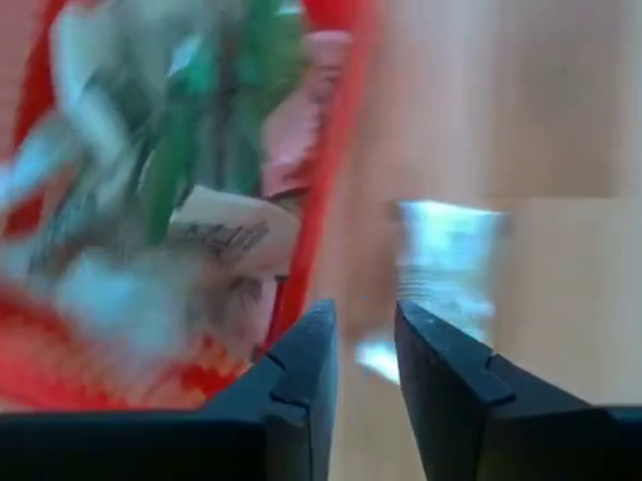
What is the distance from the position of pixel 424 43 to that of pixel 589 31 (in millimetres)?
51

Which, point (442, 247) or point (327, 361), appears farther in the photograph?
point (442, 247)

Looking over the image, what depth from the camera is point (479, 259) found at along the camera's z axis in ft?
0.477

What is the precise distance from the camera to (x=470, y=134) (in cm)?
14.5

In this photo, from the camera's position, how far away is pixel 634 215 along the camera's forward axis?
135 millimetres

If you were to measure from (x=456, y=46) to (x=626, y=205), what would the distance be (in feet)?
0.246

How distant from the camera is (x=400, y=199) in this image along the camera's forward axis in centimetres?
15.1

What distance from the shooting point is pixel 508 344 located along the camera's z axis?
0.144 m

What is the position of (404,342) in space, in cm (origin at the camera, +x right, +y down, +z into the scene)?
(1.8, 2.2, 9.4)

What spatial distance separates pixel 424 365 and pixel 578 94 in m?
0.110

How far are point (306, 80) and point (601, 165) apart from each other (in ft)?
0.319

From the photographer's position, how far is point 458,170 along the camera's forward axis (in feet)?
0.480

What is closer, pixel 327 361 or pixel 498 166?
pixel 327 361

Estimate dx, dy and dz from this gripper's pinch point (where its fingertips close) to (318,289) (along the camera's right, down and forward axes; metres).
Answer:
(-0.013, -0.002, 0.049)

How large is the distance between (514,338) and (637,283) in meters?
0.041

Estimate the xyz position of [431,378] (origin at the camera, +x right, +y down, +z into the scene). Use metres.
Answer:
(0.020, 0.025, 0.078)

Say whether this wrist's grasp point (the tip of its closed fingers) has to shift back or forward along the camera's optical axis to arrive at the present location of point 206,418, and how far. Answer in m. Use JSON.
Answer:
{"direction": "back", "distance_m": 0.073}

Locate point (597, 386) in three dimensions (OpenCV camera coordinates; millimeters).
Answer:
(90, 48, 139)

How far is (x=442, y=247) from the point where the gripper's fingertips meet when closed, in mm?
51

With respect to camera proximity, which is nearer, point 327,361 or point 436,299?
point 327,361

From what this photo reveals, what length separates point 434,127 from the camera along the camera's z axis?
14.7 centimetres

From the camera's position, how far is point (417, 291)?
0.150m

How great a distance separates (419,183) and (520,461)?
10.9cm

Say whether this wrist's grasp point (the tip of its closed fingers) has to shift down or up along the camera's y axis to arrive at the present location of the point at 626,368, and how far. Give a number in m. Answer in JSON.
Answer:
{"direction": "down", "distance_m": 0.022}

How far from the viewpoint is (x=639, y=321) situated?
13.6 cm
